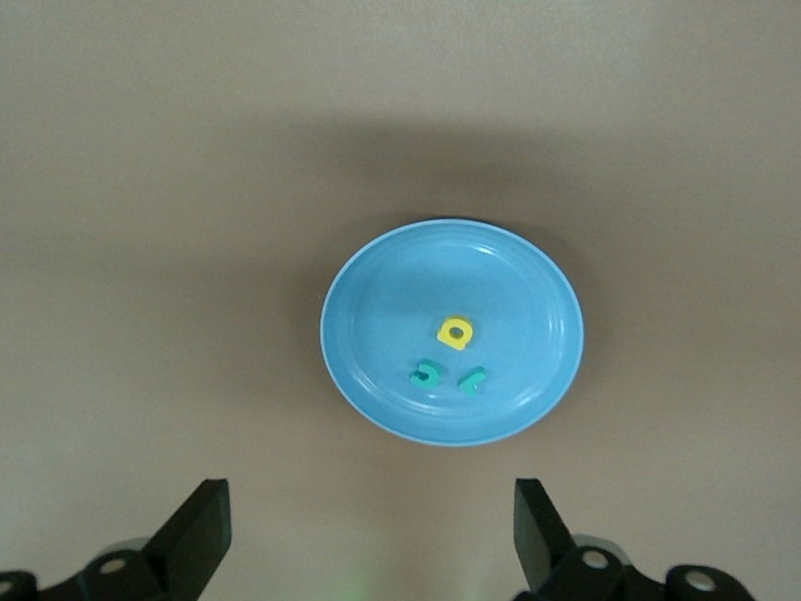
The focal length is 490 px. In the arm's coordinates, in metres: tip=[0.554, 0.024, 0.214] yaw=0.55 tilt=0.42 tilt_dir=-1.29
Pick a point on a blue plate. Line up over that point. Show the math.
Blue plate: at (427, 272)
Where the gripper would land: (423, 250)
Offset right in the picture ≈ 0.003 m
Offset up in the picture ≈ -0.017 m
Picture right, in the arm's axes = (cos(yaw), sin(yaw)) = (cos(0.55), sin(0.55)) = (0.853, 0.523)
Picture up, in the arm's axes = (-sin(yaw), cos(yaw)) = (-0.523, 0.853)
Move = offset right × picture right + offset up × picture up = 0.003 × (0.853, 0.523) + (-0.017) × (-0.523, 0.853) = (0.011, -0.013) m
New position = tip + move = (0.554, 0.024) + (0.011, -0.013) = (0.565, 0.011) m
Distance to move = √(0.011² + (-0.013)²) = 0.017 m
Lined up already (within 0.02 m)? 0.017 < 0.02, so yes
